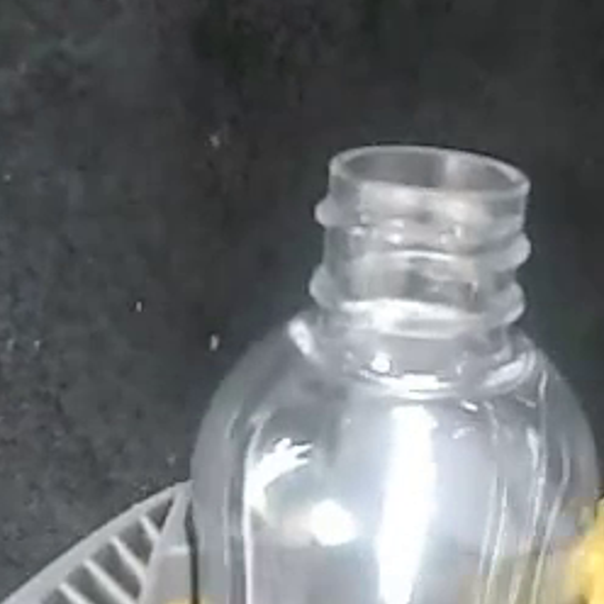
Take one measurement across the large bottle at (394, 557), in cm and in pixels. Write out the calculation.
True size ≈ 3.8 cm
Endpoints: (201, 552), (571, 562)
Size in pixels = √((571 - 201)² + (562 - 552)²) = 370 px
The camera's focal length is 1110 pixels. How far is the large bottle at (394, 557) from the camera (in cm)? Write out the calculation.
Depth = focal length · true size / size in pixels = 1110 · 3.8 / 370 = 11.4 cm
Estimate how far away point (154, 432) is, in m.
0.137
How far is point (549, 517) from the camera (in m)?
0.109
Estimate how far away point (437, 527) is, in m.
0.105
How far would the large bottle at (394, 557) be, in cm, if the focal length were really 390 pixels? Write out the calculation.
Depth = focal length · true size / size in pixels = 390 · 3.8 / 370 = 4.0 cm
